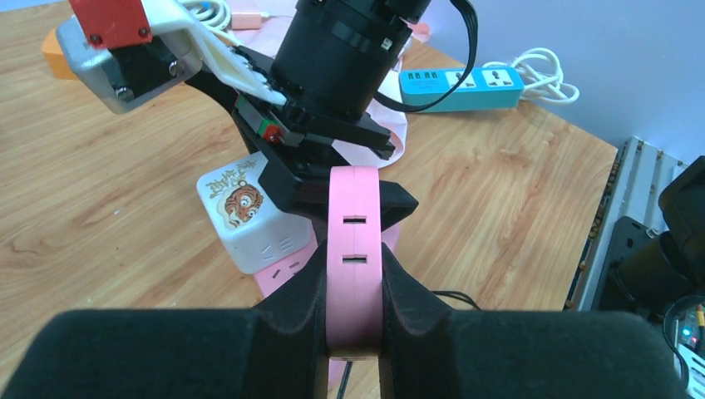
[request] Would nudging the camera rightward bring the blue power strip closer to the middle of the view? Return JSON.
[reply] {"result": "yes"}
[request] Suppose the blue power strip gets nudged to the right in the picture; would it end up more centred? Return JSON.
[reply] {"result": "no"}
